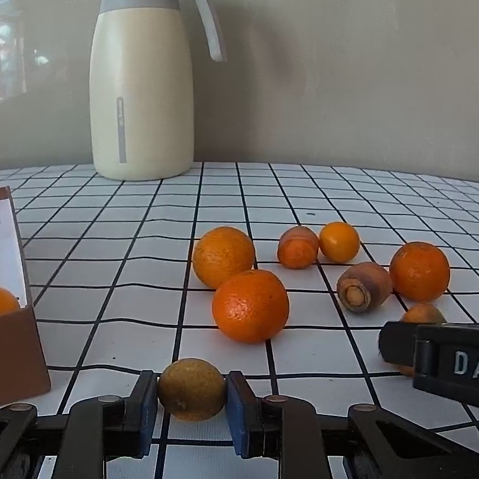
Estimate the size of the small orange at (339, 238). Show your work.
Actual span ≈ 3.2 cm
Opposite edges: (339, 221), (339, 264)
Apparent span = 264 − 221 = 43 px
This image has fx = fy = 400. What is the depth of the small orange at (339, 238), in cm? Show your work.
Distance = focal length × actual span / apparent span = 400 × 3.2 / 43 = 29.8 cm
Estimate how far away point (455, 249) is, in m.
0.313
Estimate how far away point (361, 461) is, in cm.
7.7
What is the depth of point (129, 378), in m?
0.187
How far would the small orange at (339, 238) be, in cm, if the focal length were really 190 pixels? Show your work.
Distance = focal length × actual span / apparent span = 190 × 3.2 / 43 = 14.1 cm
